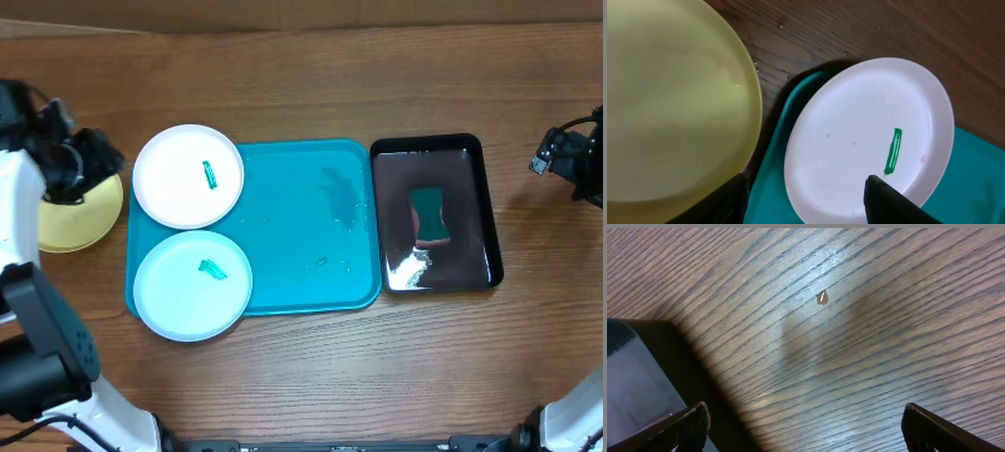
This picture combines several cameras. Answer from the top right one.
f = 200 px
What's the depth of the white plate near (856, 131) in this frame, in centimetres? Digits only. 21.7
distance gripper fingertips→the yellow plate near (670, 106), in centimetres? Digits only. 13.8
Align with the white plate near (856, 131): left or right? right
